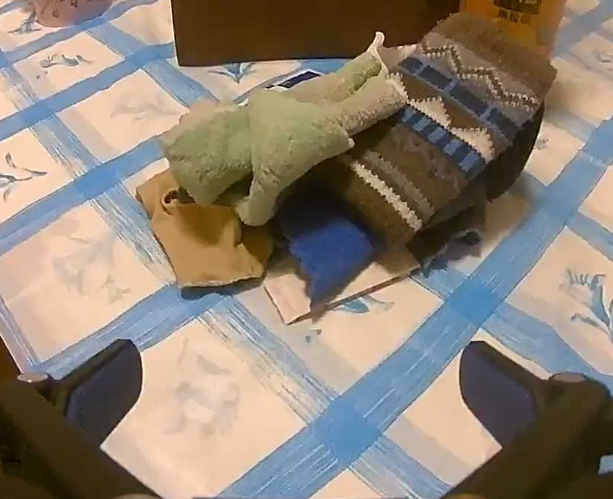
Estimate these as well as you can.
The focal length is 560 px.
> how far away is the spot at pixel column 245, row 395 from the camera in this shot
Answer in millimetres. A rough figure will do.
277
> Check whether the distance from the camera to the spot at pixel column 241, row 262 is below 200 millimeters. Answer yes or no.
No.
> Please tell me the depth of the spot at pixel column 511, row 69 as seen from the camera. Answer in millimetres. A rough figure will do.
297
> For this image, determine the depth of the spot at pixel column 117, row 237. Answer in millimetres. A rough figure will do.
339
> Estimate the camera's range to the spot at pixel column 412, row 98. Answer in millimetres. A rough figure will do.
323
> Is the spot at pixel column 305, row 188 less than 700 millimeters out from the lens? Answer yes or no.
Yes.
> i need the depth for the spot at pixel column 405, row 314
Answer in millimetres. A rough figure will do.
311
